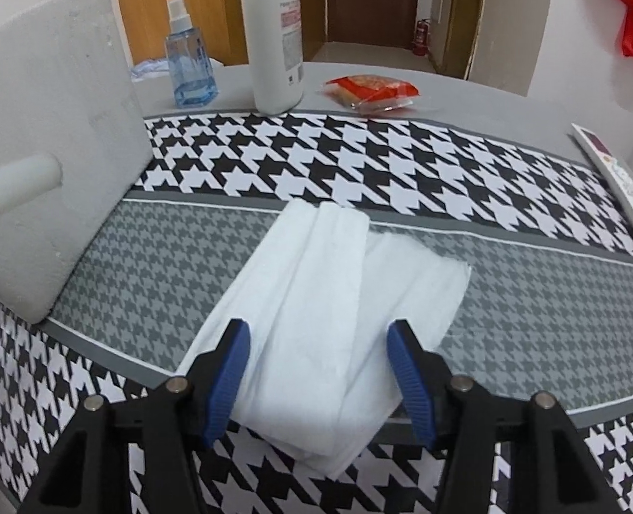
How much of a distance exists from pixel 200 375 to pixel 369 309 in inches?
3.03

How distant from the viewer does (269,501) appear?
0.086 metres

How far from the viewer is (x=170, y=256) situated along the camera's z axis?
15.7 cm

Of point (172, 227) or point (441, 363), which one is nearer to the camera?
point (441, 363)

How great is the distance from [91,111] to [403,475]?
25.5 centimetres

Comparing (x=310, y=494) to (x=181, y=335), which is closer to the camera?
(x=310, y=494)

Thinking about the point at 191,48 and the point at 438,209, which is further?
the point at 191,48

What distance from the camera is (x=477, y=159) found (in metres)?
0.207

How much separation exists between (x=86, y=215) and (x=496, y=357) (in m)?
0.250

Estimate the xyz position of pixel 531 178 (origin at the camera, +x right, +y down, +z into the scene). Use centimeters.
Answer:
(17.5, -6.3, 19.4)

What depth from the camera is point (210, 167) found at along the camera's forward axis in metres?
0.205

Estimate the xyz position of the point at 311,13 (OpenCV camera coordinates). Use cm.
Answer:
(-5.1, -226.2, 212.5)

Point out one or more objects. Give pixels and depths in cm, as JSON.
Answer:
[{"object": "spray bottle", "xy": [187, 61], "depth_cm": 23.9}, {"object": "counter", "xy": [539, 307], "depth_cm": 12.9}, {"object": "folded white cloth", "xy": [318, 307], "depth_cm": 13.0}]

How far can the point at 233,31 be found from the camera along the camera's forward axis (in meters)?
1.023

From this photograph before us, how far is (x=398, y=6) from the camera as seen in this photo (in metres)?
2.401

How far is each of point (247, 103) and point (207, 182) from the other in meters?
0.129

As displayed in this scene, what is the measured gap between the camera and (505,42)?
94.4cm

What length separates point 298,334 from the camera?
12.3cm
